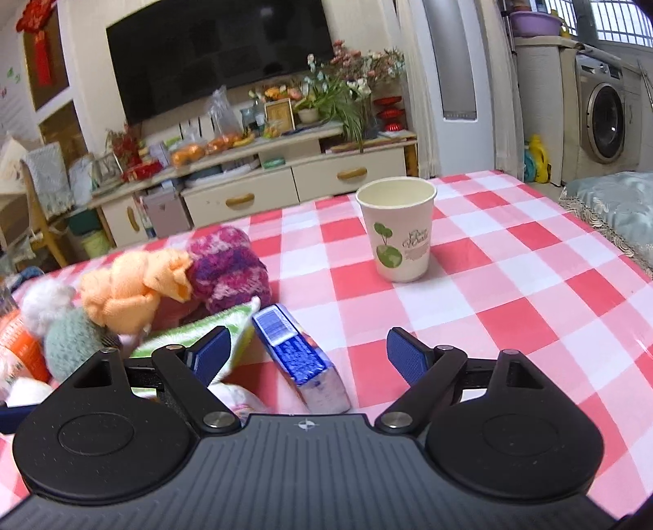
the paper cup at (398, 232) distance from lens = 0.255 m
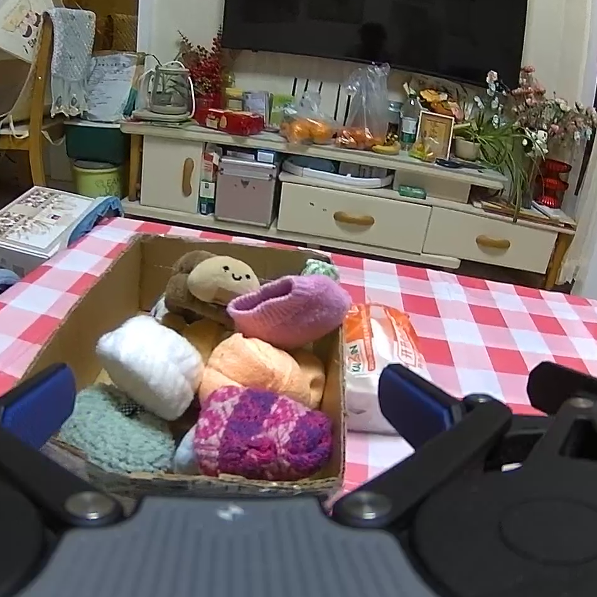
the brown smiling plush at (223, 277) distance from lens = 0.343 m
